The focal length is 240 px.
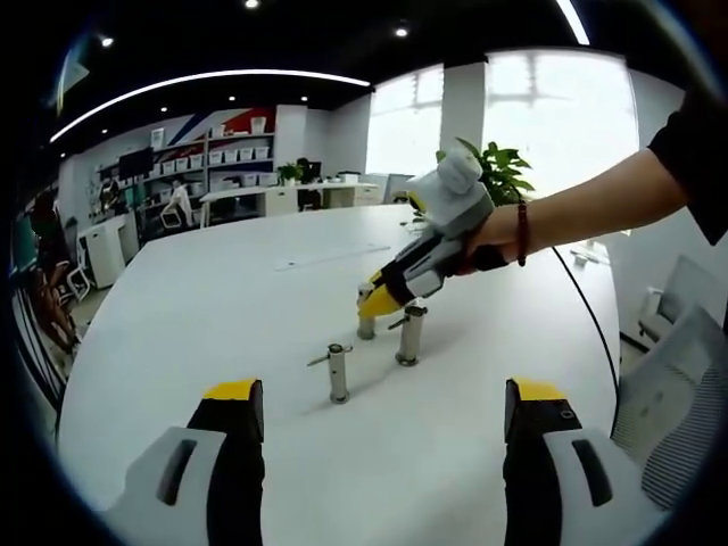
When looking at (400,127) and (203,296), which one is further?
(400,127)

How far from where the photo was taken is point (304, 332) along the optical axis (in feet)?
0.935

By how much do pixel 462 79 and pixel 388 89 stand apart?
1730 millimetres

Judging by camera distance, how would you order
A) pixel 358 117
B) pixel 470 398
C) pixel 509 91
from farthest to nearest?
pixel 358 117 > pixel 509 91 > pixel 470 398

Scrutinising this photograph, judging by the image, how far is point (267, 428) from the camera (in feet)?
0.520

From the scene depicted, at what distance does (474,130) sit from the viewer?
225.6cm

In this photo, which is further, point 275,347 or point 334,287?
point 334,287

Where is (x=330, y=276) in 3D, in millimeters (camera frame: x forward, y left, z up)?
(435, 89, 1)

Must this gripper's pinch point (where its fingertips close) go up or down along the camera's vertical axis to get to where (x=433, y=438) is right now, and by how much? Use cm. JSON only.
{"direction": "down", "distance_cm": 7.5}

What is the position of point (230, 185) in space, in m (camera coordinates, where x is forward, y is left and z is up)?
(3.881, 2.954, 1.818)

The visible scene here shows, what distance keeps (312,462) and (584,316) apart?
1.635 feet

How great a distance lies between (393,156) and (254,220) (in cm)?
333.8

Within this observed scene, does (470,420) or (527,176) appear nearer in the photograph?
(470,420)

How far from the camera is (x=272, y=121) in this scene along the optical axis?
4.012 meters

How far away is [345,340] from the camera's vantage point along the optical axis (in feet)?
0.912

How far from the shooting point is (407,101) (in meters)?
3.086

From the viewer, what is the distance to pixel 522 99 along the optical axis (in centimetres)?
171.6

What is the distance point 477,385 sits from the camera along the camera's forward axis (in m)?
0.219

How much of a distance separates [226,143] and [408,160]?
3618 mm

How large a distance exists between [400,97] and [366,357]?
4.248 meters

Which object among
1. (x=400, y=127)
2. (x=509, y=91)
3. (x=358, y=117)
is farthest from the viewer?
(x=358, y=117)

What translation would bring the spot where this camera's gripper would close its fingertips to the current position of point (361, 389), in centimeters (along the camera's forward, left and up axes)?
(9.7, 2.1, -4.8)

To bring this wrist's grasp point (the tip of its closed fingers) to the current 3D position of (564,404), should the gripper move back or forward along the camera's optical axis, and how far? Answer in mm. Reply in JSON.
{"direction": "back", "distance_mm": 48}

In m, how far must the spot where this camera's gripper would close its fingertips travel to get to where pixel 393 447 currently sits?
0.087

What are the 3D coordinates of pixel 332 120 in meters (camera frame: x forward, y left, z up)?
(4.771, 1.101, 3.737)

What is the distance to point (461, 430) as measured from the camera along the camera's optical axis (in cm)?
17.0

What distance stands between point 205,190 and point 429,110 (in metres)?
4.232
